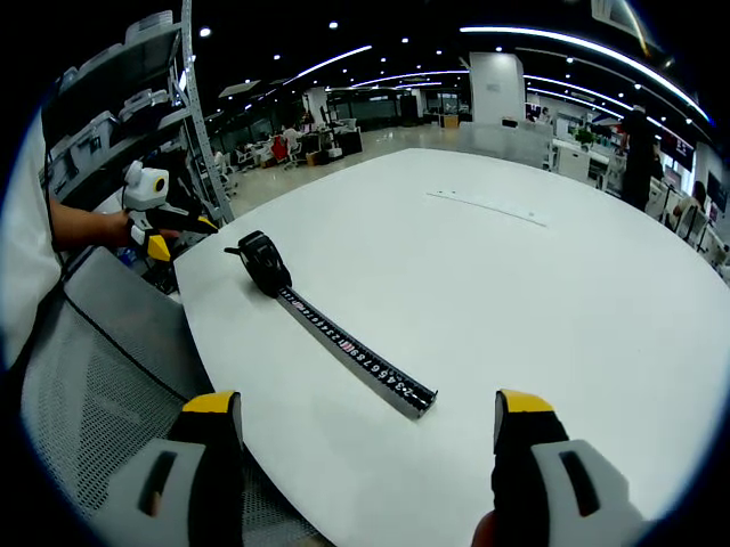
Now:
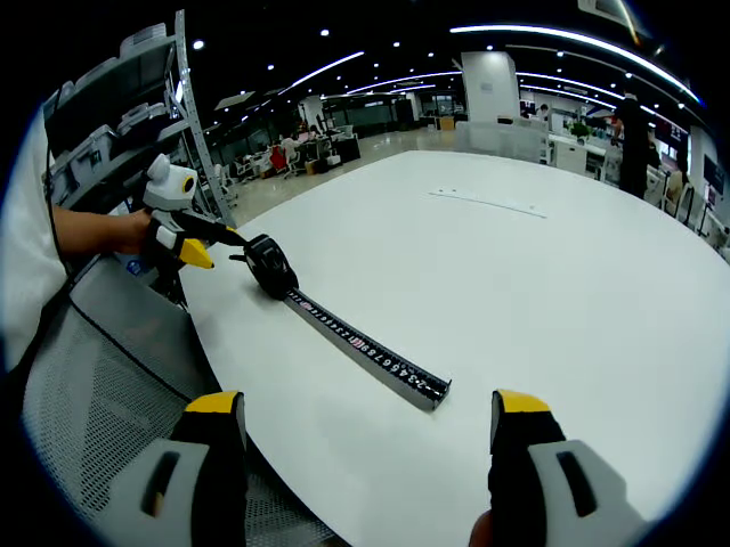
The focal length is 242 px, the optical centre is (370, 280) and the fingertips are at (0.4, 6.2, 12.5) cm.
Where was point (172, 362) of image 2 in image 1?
[164, 357]
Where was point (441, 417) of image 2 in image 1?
[427, 426]
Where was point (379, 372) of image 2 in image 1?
[367, 377]
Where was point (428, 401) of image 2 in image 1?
[414, 410]
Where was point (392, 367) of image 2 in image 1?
[380, 373]
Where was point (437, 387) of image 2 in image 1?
[423, 396]
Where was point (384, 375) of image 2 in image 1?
[373, 381]
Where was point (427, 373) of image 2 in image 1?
[414, 381]
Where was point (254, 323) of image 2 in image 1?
[247, 319]
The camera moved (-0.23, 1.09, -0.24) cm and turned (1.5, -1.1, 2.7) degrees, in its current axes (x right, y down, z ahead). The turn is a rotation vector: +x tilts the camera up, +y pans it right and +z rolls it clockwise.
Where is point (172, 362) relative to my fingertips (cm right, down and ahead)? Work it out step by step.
Same point in image 1: (164, 357)
Lens distortion: too large to triangulate
Estimated depth ≈ 20.7 cm
Right of the camera ≈ -24.0 cm
Down from the camera ≈ 10.0 cm
Offset = (right, down, depth) - fingertips = (-24.0, 10.0, 20.7) - (0.4, 6.2, 12.5) = (-24.4, 3.8, 8.2) cm
Is that point where the fingertips would close? no
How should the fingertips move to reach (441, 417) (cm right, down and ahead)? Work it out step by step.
Same point in image 1: (427, 426)
Lens distortion: too large to triangulate
Estimated depth ≈ 17.3 cm
Right of the camera ≈ 6.0 cm
Down from the camera ≈ 11.5 cm
Offset = (right, down, depth) - fingertips = (6.0, 11.5, 17.3) - (0.4, 6.2, 12.5) = (5.6, 5.3, 4.8) cm
Is that point where the fingertips would close? no
